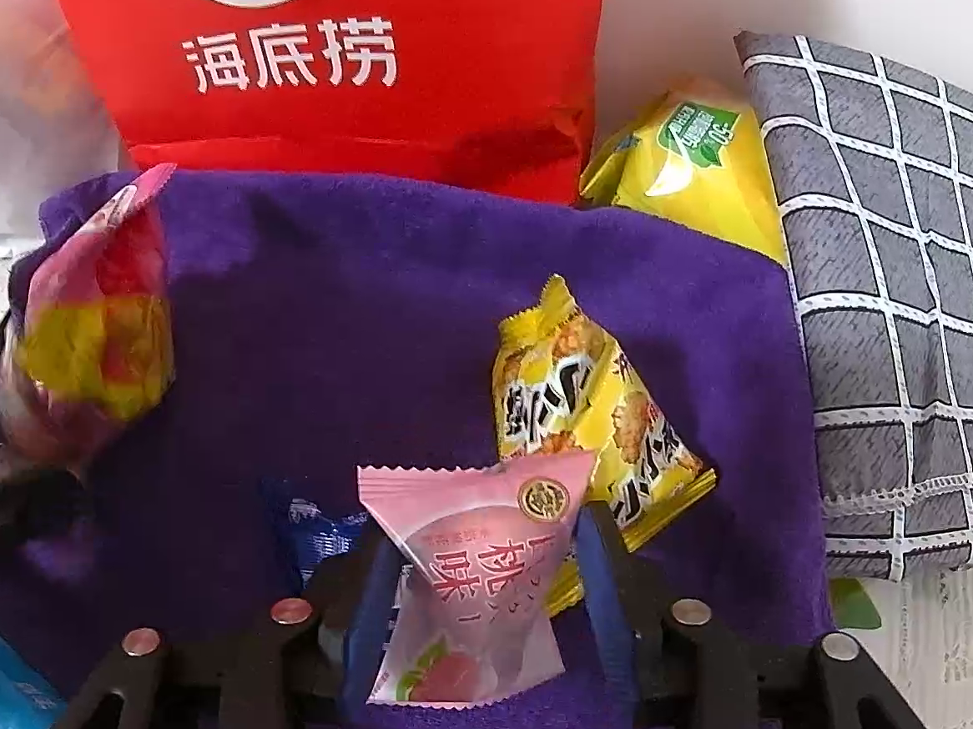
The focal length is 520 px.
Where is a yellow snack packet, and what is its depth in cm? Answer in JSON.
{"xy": [582, 400], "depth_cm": 12.1}
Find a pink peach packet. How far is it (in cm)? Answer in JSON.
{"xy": [481, 584], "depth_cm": 10.0}
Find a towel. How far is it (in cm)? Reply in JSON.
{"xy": [356, 284], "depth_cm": 19.9}
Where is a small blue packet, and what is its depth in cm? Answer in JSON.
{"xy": [315, 525], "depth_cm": 12.8}
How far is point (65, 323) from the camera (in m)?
0.12
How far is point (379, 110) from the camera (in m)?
0.16
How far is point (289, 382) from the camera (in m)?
0.18
